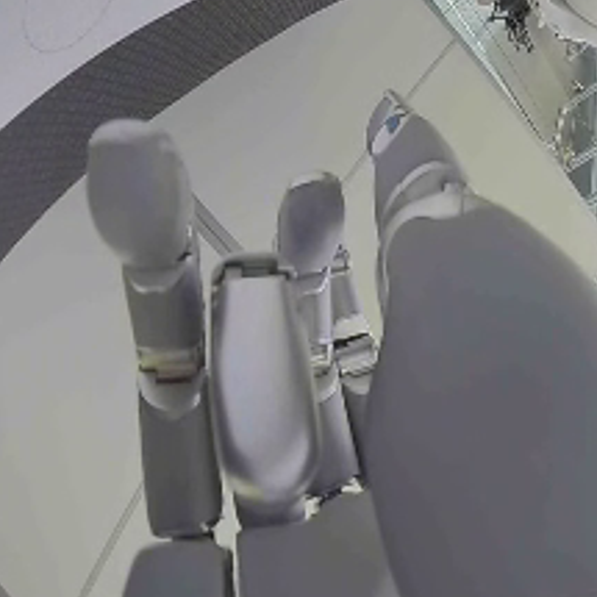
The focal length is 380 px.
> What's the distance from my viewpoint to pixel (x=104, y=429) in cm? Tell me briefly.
Roughly 113.8 cm from the viewpoint.
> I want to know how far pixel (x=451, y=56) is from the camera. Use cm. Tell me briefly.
Close to 102.8 cm.
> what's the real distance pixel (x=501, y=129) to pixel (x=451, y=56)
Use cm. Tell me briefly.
Estimated: 26.4 cm.
